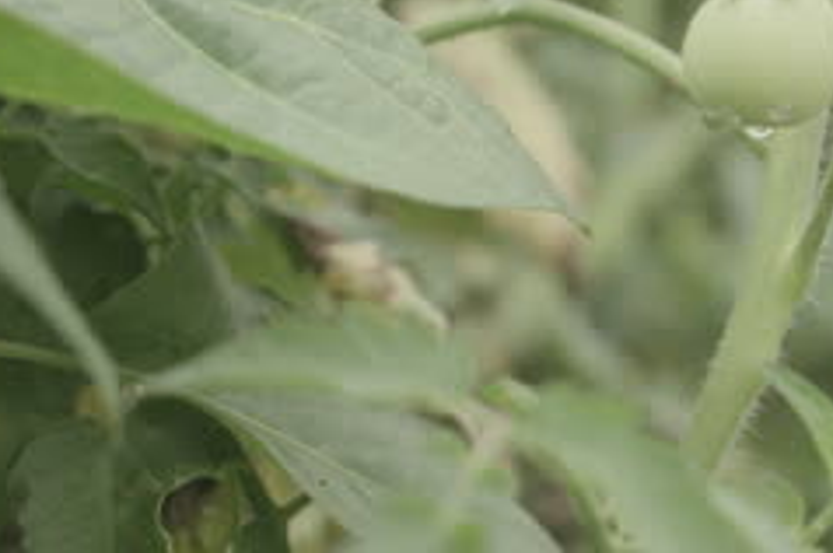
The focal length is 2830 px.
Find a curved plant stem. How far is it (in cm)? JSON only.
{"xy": [782, 194], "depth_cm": 43.9}
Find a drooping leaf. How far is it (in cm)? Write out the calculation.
Location: (334, 362)
Edge pixels: (148, 383), (470, 358)
Apparent size = √((470 - 148)² + (383 - 358)²) = 323 px
Real size ≈ 4.0 cm
Distance = focal length · real size / apparent size = 2830 · 4.0 / 323 = 35.0 cm
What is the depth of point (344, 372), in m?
0.35
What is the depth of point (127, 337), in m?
0.42
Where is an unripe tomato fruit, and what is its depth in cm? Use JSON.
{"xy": [764, 54], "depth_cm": 41.4}
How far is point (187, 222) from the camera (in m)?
0.44
